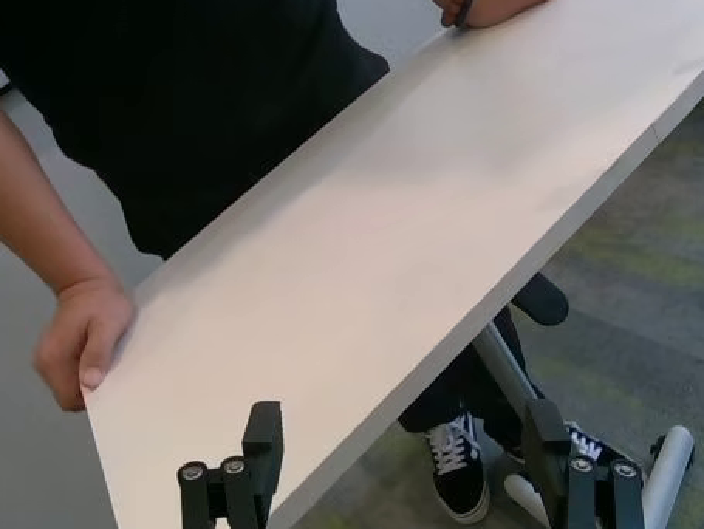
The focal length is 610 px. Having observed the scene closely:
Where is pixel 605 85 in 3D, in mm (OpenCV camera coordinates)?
(176, -124, 416)

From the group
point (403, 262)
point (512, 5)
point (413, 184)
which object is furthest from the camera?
point (512, 5)

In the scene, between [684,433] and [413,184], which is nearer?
[413,184]

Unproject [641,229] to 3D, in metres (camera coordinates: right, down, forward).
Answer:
(0.690, -0.083, 1.427)

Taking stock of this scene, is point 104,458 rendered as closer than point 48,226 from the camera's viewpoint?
Yes

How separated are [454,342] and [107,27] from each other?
461mm

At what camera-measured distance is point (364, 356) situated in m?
0.331

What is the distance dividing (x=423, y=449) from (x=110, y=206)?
0.825m

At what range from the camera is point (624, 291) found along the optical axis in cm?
131.5

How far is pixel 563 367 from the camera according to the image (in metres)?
1.252

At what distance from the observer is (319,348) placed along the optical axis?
0.359 meters

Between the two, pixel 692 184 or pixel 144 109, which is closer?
pixel 144 109

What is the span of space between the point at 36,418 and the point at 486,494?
931mm

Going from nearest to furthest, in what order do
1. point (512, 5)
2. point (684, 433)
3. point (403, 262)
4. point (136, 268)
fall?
point (403, 262), point (512, 5), point (684, 433), point (136, 268)

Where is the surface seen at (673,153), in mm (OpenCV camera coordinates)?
(844, -290, 1565)

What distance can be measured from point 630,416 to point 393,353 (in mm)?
941

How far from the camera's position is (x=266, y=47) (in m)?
0.631

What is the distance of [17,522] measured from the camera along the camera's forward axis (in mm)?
1314

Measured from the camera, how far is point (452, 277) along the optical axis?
34.3 cm

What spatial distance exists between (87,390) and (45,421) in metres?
0.950

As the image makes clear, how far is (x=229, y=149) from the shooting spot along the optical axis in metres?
0.663

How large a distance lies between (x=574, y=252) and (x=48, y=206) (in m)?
1.250

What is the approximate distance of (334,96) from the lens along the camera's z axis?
69.7cm
